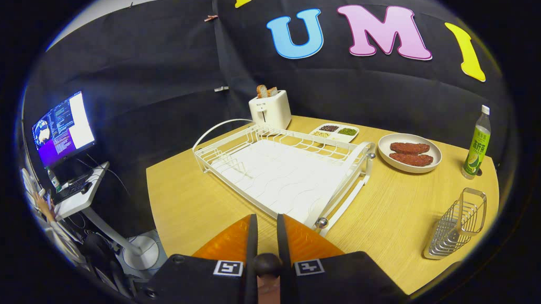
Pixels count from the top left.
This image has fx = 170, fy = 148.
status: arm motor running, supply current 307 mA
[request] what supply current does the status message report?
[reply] 307 mA
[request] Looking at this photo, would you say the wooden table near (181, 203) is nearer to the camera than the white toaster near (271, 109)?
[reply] Yes.
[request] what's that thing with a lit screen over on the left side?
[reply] a monitor
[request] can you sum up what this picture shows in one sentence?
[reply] a two-fingered gripper faces a light wooden table set with kitchen items, in front of a black curtain with colourful letters on it.
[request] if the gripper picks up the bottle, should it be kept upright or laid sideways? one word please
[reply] upright
